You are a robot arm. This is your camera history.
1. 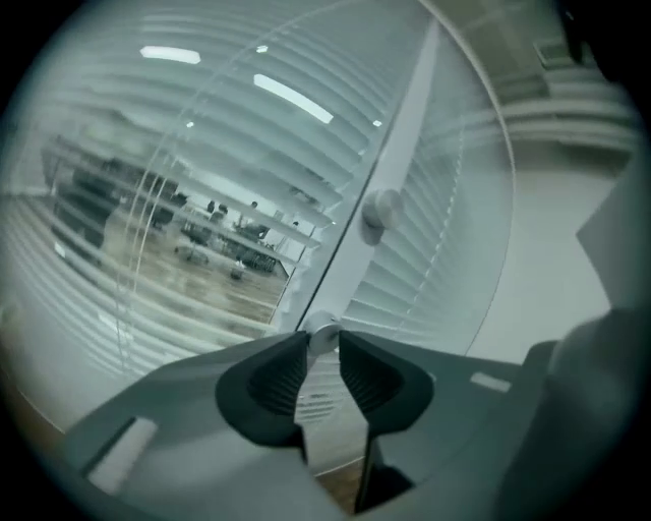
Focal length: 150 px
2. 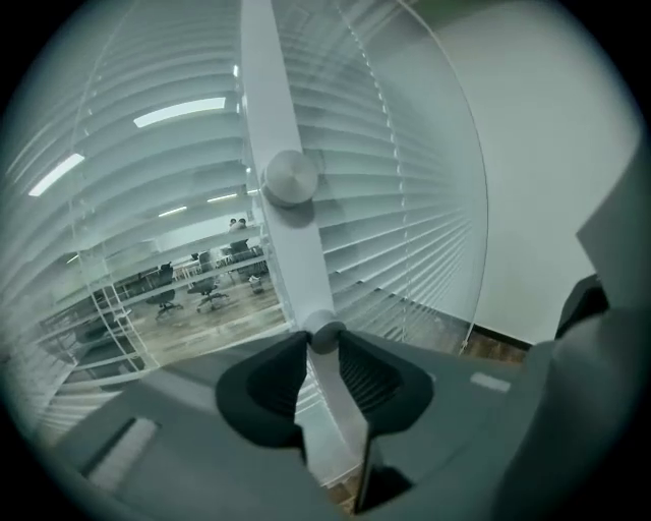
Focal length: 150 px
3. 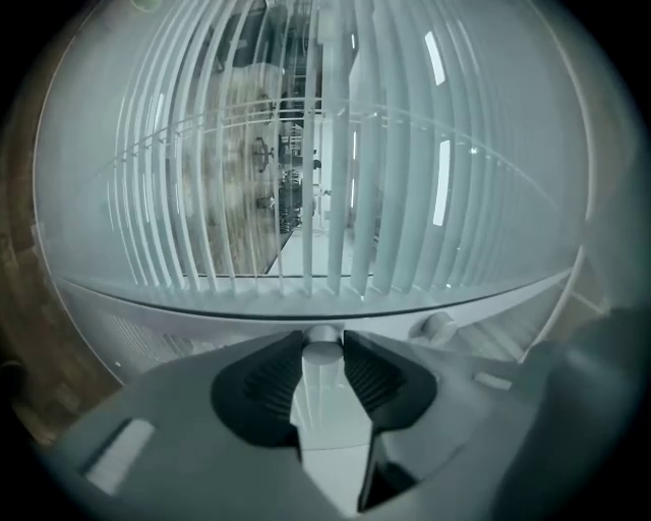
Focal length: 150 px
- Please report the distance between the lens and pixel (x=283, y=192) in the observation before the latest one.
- The depth is 6.8 cm.
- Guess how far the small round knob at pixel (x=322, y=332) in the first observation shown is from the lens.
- The small round knob at pixel (x=322, y=332) in the first observation shown sits about 10.4 cm away.
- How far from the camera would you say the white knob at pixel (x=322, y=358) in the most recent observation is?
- Around 10.9 cm.
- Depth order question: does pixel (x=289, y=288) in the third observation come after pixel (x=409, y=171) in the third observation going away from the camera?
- yes
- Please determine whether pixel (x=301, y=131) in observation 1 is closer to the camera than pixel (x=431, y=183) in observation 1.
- yes
